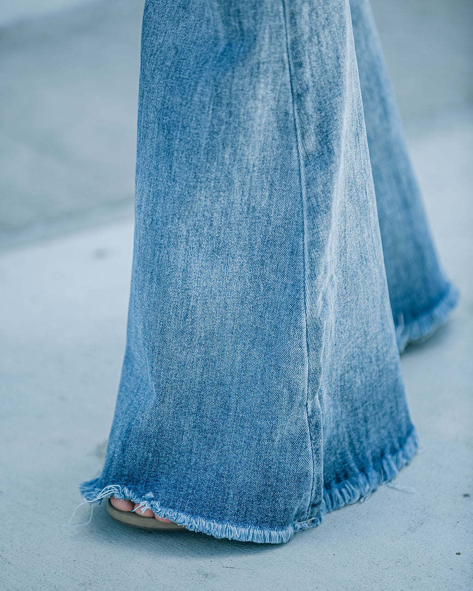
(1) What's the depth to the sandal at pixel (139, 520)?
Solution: 84 centimetres
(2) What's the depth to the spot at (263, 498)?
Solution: 83 centimetres
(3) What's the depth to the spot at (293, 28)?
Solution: 78 centimetres
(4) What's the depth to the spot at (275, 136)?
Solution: 79 centimetres
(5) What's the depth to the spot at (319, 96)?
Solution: 79 centimetres
